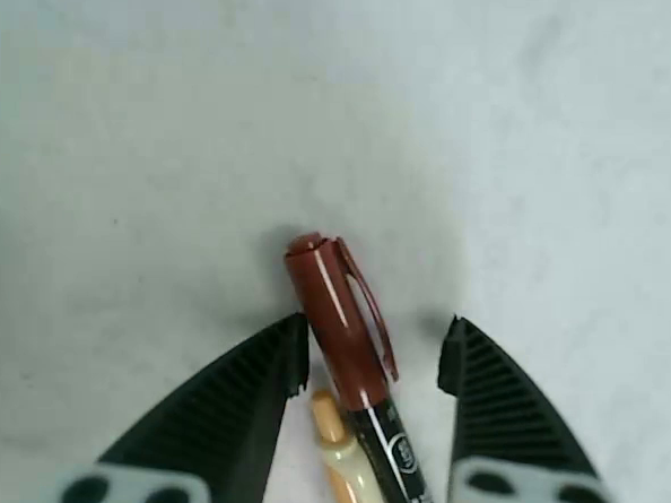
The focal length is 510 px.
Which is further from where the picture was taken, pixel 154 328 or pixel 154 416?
pixel 154 328

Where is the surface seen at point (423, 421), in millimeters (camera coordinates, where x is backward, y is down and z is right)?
(-145, 48, 25)

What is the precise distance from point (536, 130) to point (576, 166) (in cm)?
1.5

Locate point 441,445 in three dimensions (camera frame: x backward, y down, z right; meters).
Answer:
(-0.147, 0.056, 0.030)

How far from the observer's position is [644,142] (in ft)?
0.436

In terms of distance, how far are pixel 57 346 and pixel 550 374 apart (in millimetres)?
135

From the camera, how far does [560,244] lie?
13.7 centimetres

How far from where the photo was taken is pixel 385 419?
0.406 ft

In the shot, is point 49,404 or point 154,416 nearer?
point 154,416

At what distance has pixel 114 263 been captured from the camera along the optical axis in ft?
0.431

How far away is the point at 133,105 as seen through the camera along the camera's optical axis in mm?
124

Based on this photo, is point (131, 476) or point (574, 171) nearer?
point (131, 476)

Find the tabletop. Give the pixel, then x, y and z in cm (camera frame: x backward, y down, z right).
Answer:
(134, 145), at (-12.6, -2.6, -4.9)

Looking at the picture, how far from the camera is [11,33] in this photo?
0.382 feet

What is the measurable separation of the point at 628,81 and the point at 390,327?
8.8 centimetres

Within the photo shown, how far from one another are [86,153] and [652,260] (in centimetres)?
15.1

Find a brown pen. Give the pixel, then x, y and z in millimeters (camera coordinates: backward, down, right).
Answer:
[338,304], at (-118, 12, 1)

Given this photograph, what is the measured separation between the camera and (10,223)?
0.127m

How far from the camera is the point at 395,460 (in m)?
0.127
